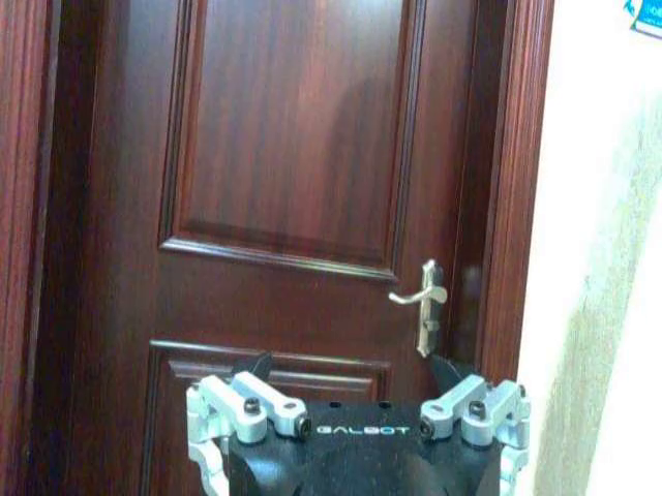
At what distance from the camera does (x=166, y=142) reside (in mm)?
546

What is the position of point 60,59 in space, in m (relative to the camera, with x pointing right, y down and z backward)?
(-0.372, -0.188, -0.453)

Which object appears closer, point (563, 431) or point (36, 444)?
point (36, 444)

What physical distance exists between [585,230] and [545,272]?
0.093 metres

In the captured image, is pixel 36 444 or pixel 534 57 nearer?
pixel 36 444

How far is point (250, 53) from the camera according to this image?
0.569 metres

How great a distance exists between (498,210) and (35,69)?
66.9cm

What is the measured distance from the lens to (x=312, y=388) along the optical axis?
59.7 centimetres

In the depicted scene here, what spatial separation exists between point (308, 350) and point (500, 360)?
312 mm

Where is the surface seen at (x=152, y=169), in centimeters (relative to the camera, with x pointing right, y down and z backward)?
(-29.8, -9.3, -54.2)

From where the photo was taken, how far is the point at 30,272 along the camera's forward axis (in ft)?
1.430

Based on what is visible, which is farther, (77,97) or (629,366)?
(629,366)

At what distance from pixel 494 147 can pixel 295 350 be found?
42.3cm

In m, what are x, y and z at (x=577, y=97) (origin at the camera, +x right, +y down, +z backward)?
(0.410, -0.192, -0.582)

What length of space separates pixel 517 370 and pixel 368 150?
36.6 cm

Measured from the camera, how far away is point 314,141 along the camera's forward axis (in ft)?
1.948

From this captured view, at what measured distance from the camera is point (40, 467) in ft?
1.530

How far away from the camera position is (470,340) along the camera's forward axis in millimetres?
565

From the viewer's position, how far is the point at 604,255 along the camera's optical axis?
0.592m

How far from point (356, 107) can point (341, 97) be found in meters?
0.029

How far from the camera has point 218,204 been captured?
1.852 feet
